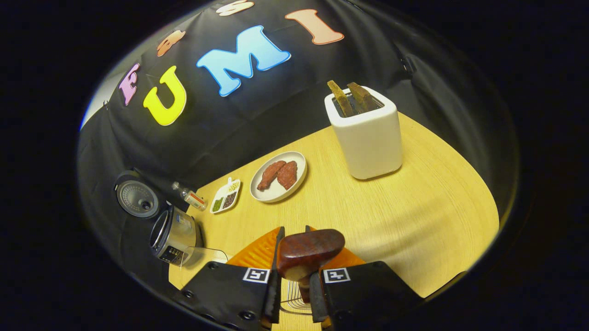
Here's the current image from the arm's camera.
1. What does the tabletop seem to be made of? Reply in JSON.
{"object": "tabletop", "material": "wood"}
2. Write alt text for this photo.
A fisheye view from a gripper shows a table with assorted kitchen items in front of a dark backdrop with colorful letters.
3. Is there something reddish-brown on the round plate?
Yes, there is.
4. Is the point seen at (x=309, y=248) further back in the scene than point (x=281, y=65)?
Nope
